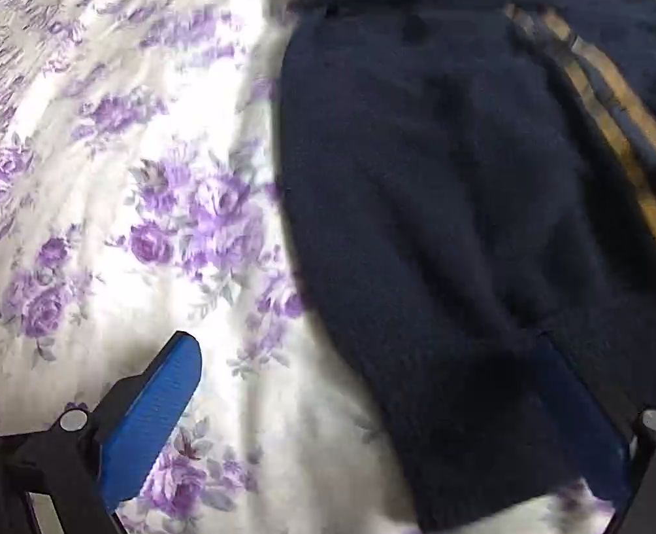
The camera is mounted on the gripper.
- more distant: the point at (250, 288) or the floral bedsheet at (109, 160): floral bedsheet at (109, 160)
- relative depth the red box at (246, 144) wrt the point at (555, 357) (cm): not visible
- navy knit cardigan position in the image: (501, 200)
- relative depth the point at (644, 110) wrt the point at (551, 389) (cm): 5.4
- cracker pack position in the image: not visible
